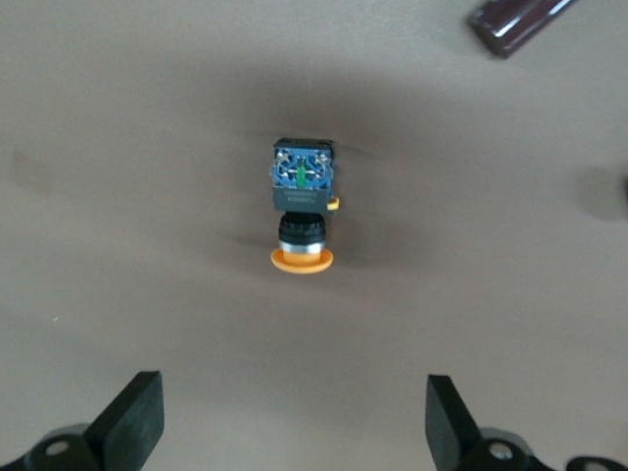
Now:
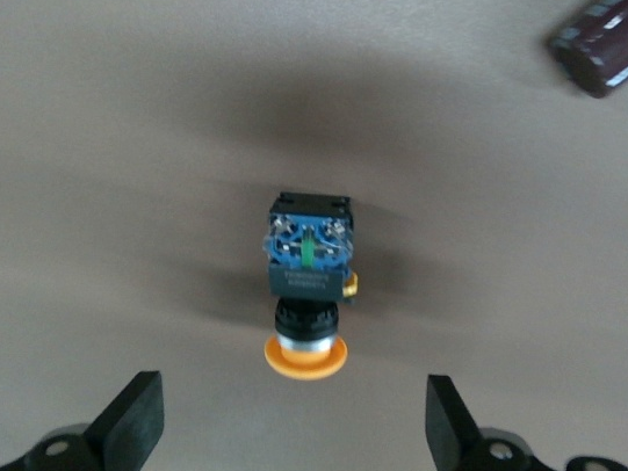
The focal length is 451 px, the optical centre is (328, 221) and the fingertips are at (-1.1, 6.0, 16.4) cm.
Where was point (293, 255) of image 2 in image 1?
[290, 179]
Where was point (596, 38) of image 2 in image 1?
[494, 17]
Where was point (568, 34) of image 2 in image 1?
[477, 14]
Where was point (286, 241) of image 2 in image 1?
[285, 169]
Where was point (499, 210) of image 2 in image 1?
[442, 148]
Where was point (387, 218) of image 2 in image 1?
[360, 156]
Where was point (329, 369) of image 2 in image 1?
[318, 267]
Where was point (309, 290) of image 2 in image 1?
[303, 204]
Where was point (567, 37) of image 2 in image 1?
[476, 17]
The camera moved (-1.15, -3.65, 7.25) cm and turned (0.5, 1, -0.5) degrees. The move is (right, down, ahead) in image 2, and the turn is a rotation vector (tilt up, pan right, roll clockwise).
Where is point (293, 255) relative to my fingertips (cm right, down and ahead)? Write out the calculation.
In image 1: (290, 179)
Lens distortion: small
Corrected for the turn = (290, 179) rotated by (-0.5, -1, 0.5) degrees = (282, 183)
Parallax in y = 183 − 255 = -72 px
Pixels from centre = 183 − 221 = -38 px
Depth = (focal length × move down − pixels from centre × move ahead) ÷ parallax = (451 × (-3.65) − (-38) × 7.25) ÷ (-72) = (-1646.15 − (-275.5)) ÷ (-72) = -1370.65 ÷ (-72) = 19.0 cm
Right of the camera = (x − centre x) × depth ÷ focal length = (293 − 328) × 19.0 ÷ 451 = -1.5 cm
Down from the camera = (y − centre y) × depth ÷ focal length = (255 − 221) × 19.0 ÷ 451 = 1.4 cm
Offset = (right, down, depth) − fingertips = (-1.5, 1.4, 19.0) − (-1.1, 6.0, 16.4) = (-0.4, -4.6, 2.6) cm
Would the fingertips close on that exact spot? no
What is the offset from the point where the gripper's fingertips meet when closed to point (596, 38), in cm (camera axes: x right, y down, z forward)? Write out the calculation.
In image 1: (494, 17)
Lens distortion: small
Corrected for the turn = (494, 17) rotated by (-0.5, -1, 0.5) degrees = (486, 24)
Parallax in x = 486 − 596 = -110 px
Pixels from centre = 486 − 328 = 158 px
Depth = (focal length × move right − pixels from centre × move ahead) ÷ parallax = (451 × (-1.15) − 158 × 7.25) ÷ (-110) = (-518.65 − 1145.5) ÷ (-110) = -1664.15 ÷ (-110) = 15.1 cm
Right of the camera ≈ 9.1 cm
Down from the camera ≈ -6.2 cm
Offset = (right, down, depth) − fingertips = (9.1, -6.2, 15.1) − (-1.1, 6.0, 16.4) = (10.2, -12.2, -1.3) cm
Would the fingertips close on that exact spot? no
